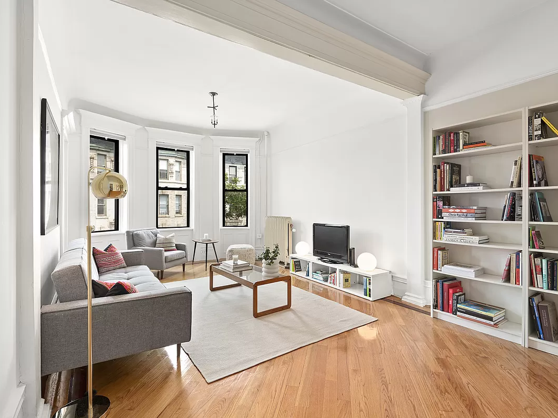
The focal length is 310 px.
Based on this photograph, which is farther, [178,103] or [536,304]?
[178,103]

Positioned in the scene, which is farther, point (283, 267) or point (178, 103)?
point (283, 267)

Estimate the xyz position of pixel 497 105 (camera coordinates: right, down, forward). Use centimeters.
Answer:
(221, -104, 306)

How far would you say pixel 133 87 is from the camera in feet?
15.2

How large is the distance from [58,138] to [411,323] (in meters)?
4.37

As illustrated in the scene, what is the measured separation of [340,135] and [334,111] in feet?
1.40

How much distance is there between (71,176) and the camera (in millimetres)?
5306

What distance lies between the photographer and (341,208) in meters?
5.14

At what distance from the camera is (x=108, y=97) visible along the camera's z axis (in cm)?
511

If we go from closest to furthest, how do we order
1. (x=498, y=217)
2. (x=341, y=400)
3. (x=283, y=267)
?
(x=341, y=400) → (x=498, y=217) → (x=283, y=267)

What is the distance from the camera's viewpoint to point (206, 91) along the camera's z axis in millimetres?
4700

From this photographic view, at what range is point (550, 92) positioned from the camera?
8.85ft

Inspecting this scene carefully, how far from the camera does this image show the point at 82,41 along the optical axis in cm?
330

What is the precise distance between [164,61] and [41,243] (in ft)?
7.98

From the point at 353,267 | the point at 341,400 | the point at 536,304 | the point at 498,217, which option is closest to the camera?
the point at 341,400

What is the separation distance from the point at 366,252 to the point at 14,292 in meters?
4.03

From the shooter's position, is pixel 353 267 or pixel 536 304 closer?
pixel 536 304

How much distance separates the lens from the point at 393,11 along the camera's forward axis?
2.86m

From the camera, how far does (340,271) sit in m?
4.67

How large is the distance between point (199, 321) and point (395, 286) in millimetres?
2632

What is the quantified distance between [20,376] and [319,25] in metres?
3.24

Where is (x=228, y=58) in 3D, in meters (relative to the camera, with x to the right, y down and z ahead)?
(-0.58, -1.75, 3.63)

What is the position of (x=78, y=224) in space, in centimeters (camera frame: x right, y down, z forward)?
(-332, 26, 529)
